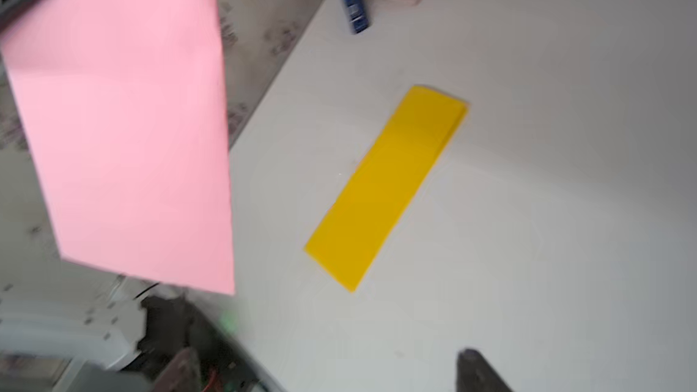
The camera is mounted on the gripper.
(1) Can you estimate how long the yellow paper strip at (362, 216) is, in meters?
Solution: 0.299 m
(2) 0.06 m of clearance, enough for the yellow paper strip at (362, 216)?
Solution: No
